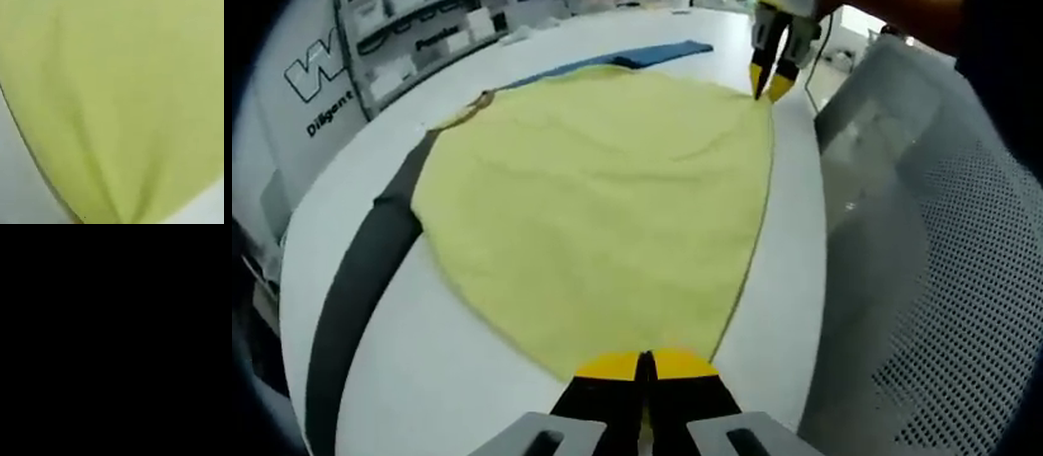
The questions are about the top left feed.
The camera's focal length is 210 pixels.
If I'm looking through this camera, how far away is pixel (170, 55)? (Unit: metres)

about 0.155 metres

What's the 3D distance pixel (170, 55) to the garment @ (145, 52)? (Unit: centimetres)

about 2.0 centimetres

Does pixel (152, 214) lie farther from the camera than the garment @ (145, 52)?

no

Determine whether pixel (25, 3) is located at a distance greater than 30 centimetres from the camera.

no

